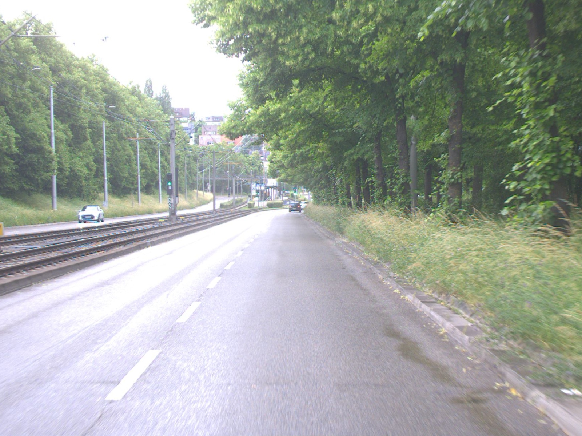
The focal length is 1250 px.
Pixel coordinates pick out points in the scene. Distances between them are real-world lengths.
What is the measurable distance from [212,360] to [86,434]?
375 cm

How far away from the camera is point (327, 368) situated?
11240 millimetres

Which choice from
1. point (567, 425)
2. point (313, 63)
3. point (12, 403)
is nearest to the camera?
point (567, 425)

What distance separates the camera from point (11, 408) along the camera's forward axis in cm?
902

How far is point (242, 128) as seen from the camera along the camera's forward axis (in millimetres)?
52917

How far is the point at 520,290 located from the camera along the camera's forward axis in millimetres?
11149

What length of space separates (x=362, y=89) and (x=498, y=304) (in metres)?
27.8

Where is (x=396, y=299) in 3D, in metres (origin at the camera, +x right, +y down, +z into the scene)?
(1.64, 1.26, 19.27)

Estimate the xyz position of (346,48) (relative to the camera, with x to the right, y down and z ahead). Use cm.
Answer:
(155, -474, 3497)

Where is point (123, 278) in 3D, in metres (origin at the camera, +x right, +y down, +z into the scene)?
(-3.20, 1.14, 23.81)

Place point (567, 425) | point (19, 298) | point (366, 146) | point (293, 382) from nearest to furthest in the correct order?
point (567, 425) → point (293, 382) → point (19, 298) → point (366, 146)

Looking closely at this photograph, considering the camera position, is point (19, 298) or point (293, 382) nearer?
point (293, 382)

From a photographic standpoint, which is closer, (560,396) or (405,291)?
(560,396)

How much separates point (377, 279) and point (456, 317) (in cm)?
897

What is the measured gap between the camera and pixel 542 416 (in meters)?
8.93

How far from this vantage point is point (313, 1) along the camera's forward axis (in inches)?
968

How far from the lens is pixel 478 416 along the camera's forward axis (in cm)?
911

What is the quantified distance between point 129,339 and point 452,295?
5233mm

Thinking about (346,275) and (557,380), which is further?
(346,275)

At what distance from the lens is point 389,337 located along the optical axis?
45.9 feet

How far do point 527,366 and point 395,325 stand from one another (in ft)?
15.8

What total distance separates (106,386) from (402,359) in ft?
11.2

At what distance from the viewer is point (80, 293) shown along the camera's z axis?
1979cm
